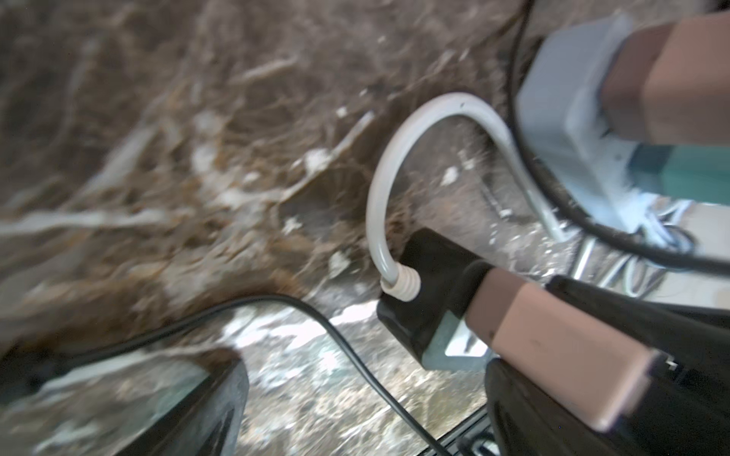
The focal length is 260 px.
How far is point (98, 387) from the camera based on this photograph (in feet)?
0.24

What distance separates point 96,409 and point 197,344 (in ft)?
0.10

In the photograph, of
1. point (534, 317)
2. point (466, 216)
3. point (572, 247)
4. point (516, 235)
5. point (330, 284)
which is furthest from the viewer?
point (572, 247)

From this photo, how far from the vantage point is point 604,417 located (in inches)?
2.60

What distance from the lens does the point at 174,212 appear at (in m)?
0.07

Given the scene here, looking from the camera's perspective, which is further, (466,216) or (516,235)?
(516,235)

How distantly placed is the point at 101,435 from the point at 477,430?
0.28 metres

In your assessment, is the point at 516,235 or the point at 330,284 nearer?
the point at 330,284

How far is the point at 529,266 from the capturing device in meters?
0.19

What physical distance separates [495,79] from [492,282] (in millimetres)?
80

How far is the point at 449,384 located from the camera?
7.76 inches

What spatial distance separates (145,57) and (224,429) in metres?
0.10

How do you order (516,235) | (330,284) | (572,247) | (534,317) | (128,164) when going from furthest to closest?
(572,247), (516,235), (330,284), (534,317), (128,164)

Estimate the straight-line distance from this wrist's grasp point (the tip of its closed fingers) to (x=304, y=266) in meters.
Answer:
0.04

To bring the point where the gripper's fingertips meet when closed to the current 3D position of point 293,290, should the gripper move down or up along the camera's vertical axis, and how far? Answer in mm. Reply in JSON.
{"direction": "up", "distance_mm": 28}

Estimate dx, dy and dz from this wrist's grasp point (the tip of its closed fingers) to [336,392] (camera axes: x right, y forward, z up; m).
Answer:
(-0.013, 0.036, -0.029)

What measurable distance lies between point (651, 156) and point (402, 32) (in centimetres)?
15.3

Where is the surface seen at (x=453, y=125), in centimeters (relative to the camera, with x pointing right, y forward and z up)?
(3.8, 10.6, 4.0)

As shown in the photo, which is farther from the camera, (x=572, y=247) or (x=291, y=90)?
(x=572, y=247)

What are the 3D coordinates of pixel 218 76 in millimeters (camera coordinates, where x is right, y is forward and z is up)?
(-36, 63, 35)

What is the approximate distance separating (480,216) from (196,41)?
0.441ft

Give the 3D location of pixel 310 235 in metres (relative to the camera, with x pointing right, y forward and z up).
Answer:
(-0.018, 0.092, -0.002)

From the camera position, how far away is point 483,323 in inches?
3.75

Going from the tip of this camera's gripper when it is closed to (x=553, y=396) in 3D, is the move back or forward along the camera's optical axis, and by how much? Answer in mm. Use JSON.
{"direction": "back", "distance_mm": 21}

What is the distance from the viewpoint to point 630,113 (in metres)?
0.10

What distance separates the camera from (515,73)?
11.2 cm

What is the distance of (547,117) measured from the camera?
10.7 cm
